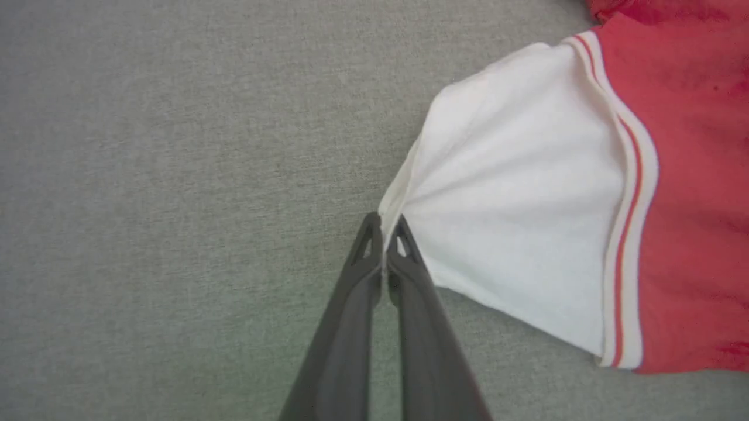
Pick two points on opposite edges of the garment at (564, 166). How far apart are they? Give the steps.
Actual span ≈ 14.4 cm
Edge pixels: (564, 40), (564, 340)
Span in the image = 340 − 40 = 300 px
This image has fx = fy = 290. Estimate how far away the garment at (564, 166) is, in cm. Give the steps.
Depth = focal length × actual span ÷ span in the image = 290 × 14.4 ÷ 300 = 13.9 cm
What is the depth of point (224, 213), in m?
0.131
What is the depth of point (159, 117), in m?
0.144
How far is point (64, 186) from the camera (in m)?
0.138
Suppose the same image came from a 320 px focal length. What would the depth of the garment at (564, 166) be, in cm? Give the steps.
Depth = focal length × actual span ÷ span in the image = 320 × 14.4 ÷ 300 = 15.4 cm
